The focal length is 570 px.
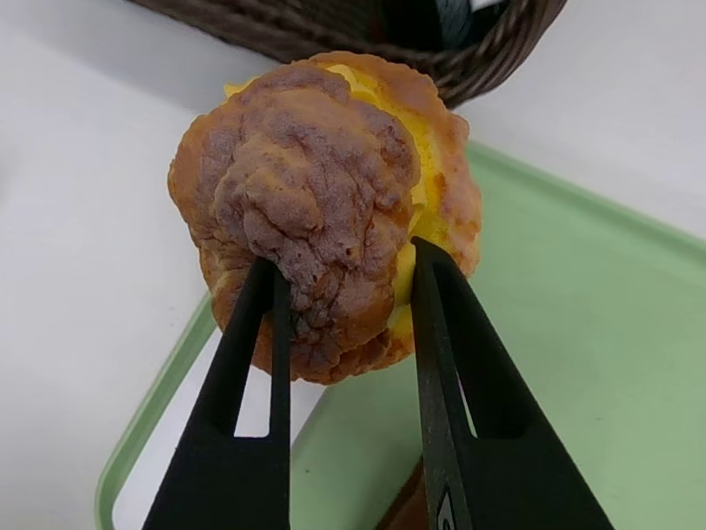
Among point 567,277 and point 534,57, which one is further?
point 534,57

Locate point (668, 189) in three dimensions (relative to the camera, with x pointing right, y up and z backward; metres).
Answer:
(0.155, 0.037, -0.298)

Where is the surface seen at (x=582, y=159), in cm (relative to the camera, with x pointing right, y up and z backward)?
(11.7, 5.4, -30.7)

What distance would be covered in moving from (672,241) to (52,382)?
12.79 inches

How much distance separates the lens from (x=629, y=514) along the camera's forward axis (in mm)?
256

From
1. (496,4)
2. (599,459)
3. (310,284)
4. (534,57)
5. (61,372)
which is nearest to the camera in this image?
(310,284)

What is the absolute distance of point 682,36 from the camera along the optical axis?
1.059 feet

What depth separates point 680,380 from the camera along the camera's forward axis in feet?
0.885

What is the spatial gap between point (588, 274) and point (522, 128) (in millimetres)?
86

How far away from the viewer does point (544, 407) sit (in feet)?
0.893

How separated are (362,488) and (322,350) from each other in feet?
0.517

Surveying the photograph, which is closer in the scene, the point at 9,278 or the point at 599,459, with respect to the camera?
the point at 599,459

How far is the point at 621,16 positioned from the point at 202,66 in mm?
240

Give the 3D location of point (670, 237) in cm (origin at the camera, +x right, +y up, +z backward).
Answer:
(15.0, 1.3, -28.4)

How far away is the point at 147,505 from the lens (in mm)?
267

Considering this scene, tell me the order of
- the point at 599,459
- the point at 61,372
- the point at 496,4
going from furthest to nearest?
the point at 61,372
the point at 599,459
the point at 496,4

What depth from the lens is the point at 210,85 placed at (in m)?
0.342

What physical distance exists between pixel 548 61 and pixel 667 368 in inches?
6.80

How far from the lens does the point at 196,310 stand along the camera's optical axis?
0.970 ft

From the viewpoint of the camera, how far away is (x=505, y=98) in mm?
323

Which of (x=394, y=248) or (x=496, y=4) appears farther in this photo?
(x=496, y=4)

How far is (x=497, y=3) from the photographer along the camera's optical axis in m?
0.224

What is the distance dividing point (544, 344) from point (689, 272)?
2.95 inches
